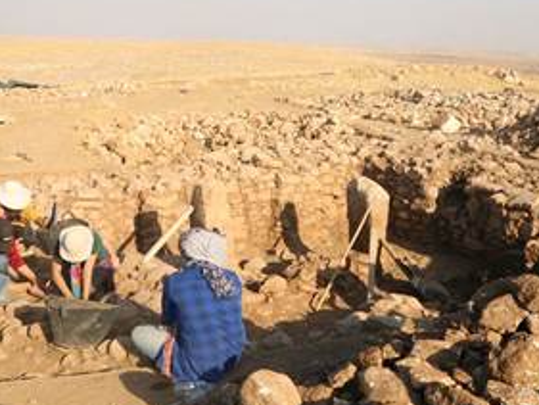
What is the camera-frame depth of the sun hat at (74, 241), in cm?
513.3
